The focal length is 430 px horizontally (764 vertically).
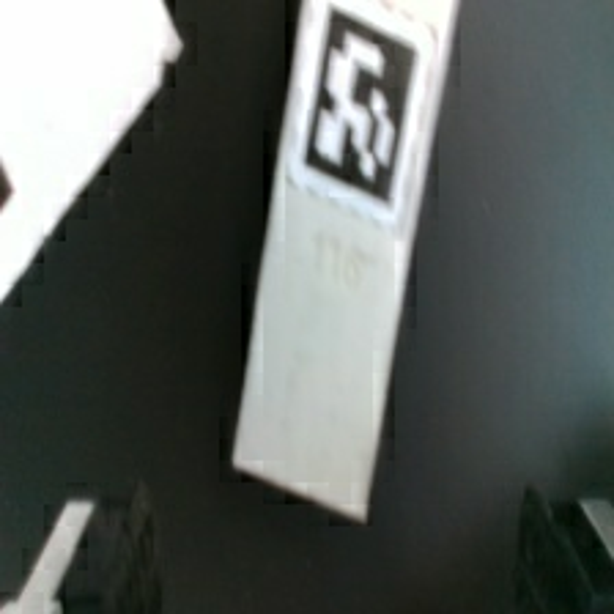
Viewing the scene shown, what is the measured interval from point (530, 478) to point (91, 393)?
12.9cm

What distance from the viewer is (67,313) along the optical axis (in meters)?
0.123

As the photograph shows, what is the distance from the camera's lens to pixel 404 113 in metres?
0.093

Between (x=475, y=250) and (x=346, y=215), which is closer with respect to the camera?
(x=346, y=215)

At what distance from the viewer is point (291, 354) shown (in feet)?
0.310

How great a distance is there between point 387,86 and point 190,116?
0.190 ft

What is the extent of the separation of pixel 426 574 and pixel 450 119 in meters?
0.075

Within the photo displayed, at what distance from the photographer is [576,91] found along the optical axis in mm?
123

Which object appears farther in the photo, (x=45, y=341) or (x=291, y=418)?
(x=45, y=341)

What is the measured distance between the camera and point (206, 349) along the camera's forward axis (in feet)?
0.409

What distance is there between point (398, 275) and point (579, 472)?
0.077m

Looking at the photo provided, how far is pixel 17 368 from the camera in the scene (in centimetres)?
12.4

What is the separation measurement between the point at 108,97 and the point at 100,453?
0.057 m

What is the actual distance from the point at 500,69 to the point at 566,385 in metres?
0.055

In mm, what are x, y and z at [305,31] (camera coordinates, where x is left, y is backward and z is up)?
(1, -92, 32)

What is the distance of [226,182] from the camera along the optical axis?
4.82 inches

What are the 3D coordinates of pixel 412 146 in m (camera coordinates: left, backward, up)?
(-0.022, -0.093, 0.019)

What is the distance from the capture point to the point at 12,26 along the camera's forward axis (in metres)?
0.119

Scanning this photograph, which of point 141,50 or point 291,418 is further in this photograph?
point 141,50

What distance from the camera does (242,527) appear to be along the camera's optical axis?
5.02 inches

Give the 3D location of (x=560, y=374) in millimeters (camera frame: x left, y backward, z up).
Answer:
(-73, -127, -12)
